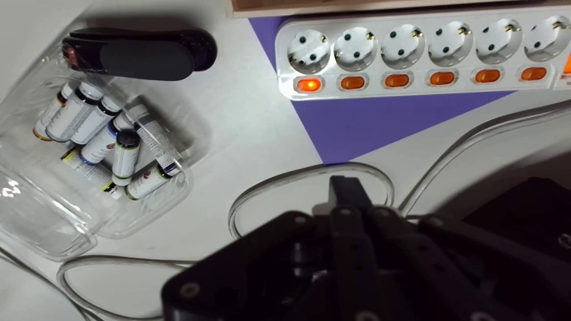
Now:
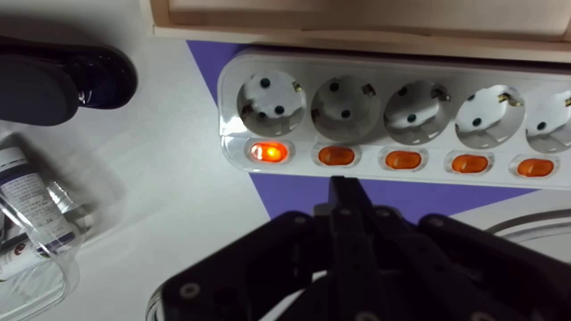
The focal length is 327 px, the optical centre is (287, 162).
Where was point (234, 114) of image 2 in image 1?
[286, 61]
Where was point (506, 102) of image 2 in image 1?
[463, 33]
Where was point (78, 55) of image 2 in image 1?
[183, 36]
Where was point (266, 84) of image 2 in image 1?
[303, 41]
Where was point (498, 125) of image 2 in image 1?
[460, 50]
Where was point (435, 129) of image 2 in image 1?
[416, 57]
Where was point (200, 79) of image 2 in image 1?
[258, 43]
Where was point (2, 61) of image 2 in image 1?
[153, 43]
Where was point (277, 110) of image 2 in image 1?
[311, 57]
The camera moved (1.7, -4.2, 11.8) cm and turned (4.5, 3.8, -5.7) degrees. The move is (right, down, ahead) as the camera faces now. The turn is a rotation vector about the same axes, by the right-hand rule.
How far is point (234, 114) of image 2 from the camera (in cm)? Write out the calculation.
Same point in image 1: (286, 61)
Lens distortion: small
Corrected for the turn = (286, 61) rotated by (-4.5, -3.8, 5.7) degrees = (273, 88)
Disparity in x = 273 − 234 = 39 px
Pixels from centre = 273 − 287 = -14 px
Depth = (focal length × move right − pixels from centre × move ahead) ÷ disparity = (327 × 1.7 − (-14) × 11.8) ÷ 39 = (555.9 − (-165.2)) ÷ 39 = 721.1 ÷ 39 = 18.5 cm
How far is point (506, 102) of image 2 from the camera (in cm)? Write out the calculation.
Same point in image 1: (463, 33)
Lens distortion: small
Corrected for the turn = (463, 33) rotated by (-4.5, -3.8, 5.7) degrees = (442, 81)
Disparity in x = 442 − 506 = -64 px
Pixels from centre = 442 − 287 = 155 px
Depth = (focal length × move right − pixels from centre × move ahead) ÷ disparity = (327 × 1.7 − 155 × 11.8) ÷ (-64) = (555.9 − 1829) ÷ (-64) = -1273.1 ÷ (-64) = 19.9 cm
